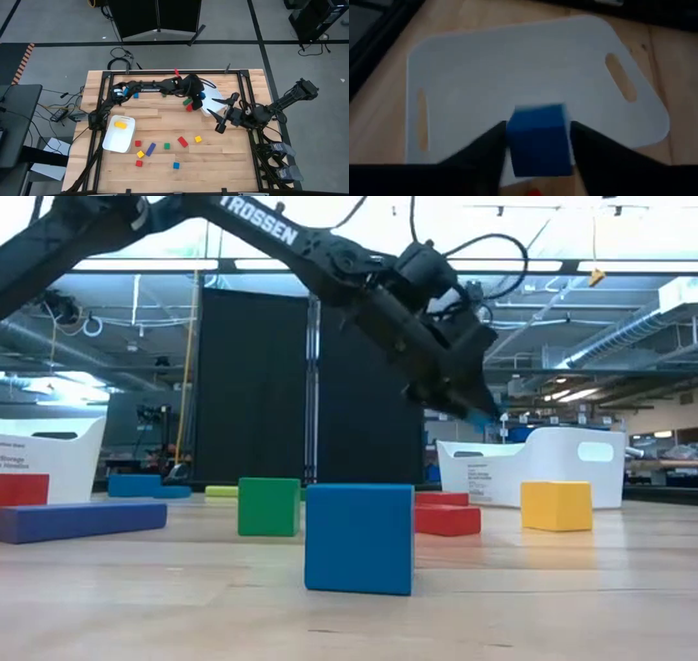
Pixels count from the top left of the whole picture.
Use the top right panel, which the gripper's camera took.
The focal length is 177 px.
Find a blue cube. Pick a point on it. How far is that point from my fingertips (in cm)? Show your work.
Where the fingertips would meet: at (541, 130), depth ~ 11.0 cm
Blue cube: at (538, 140), depth ~ 8.9 cm
Forward = object depth - fingertip depth = 8.9 - 11.0 = -2.1 cm
Right of the fingertips ~ -0.3 cm
Down from the fingertips ~ 0.1 cm
Distance = sqrt(forward**2 + right**2 + down**2) = sqrt((-2.1)**2 + (-0.3)**2 + 0.1**2) = 2.1 cm
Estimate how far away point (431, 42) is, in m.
0.25
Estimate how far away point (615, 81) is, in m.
0.24
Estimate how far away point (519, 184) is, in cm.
17.8
